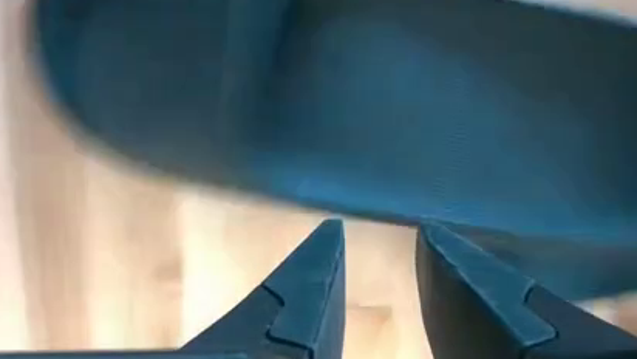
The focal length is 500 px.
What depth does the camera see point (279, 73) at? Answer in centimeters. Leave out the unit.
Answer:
17.7
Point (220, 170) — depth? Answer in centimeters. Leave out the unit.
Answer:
17.8
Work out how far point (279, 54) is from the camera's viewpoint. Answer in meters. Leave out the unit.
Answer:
0.177
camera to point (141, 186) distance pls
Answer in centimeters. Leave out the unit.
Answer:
21.4
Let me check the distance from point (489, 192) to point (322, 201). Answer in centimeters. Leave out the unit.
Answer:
5.8
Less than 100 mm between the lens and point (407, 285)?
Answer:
no
